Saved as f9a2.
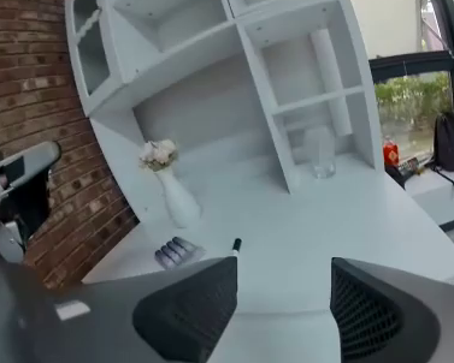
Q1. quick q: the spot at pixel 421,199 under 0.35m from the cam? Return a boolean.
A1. false

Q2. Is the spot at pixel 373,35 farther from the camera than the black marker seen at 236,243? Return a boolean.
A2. true

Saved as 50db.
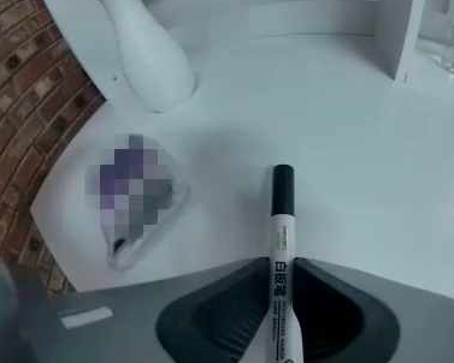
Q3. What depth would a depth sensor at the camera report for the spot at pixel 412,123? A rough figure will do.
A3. 0.12m

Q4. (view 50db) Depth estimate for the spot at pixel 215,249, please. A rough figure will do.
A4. 0.14m

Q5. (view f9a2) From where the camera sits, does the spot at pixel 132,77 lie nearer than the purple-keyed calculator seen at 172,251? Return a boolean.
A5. false

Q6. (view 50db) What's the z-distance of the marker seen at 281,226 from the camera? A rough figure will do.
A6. 0.11m

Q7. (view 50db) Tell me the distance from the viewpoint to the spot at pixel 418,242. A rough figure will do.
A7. 0.08m

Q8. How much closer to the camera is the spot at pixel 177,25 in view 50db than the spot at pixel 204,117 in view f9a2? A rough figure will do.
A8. 0.37m

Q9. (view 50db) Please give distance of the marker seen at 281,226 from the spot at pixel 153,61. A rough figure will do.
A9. 0.27m

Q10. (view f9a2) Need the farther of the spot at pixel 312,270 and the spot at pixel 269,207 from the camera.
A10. the spot at pixel 269,207

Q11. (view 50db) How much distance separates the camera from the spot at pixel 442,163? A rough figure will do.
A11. 0.08m

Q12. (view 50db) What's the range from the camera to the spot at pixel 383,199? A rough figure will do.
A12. 0.10m

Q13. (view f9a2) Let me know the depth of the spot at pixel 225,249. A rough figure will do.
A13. 0.43m

